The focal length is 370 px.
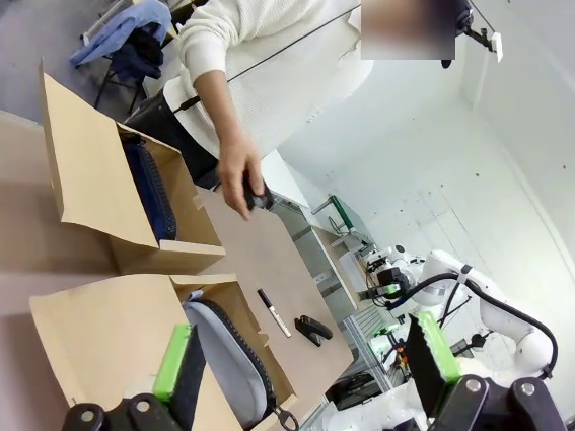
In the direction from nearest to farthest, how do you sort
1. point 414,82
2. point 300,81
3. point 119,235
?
point 119,235 < point 300,81 < point 414,82

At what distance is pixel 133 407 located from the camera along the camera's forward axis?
8.4 centimetres

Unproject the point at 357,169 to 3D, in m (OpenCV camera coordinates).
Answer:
(0.686, -0.451, 3.556)

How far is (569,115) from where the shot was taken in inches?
86.01

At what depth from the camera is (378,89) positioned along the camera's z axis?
2.84 m

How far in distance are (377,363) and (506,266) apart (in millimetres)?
1774

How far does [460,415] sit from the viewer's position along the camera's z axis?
0.07 meters

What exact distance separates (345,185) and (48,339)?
3.42 metres

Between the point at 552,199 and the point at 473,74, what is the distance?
1.41 metres

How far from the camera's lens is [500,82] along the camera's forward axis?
9.130 feet

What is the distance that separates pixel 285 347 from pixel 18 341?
2.048 ft

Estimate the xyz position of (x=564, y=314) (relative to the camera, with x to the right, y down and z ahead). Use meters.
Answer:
(2.517, 0.870, 2.578)

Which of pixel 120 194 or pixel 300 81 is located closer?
pixel 120 194

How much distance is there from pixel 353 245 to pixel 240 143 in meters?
1.88

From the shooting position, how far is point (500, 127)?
3.13 metres

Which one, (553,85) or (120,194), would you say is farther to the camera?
(553,85)

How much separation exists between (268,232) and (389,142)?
2.68 metres

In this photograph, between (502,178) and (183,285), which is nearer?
(183,285)

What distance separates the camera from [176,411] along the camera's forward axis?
9.4 cm

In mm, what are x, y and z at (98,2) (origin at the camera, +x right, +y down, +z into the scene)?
(-1930, -2217, 2994)

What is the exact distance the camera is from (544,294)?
2.70m

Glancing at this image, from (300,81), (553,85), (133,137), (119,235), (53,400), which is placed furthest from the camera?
(553,85)

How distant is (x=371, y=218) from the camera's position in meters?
3.42
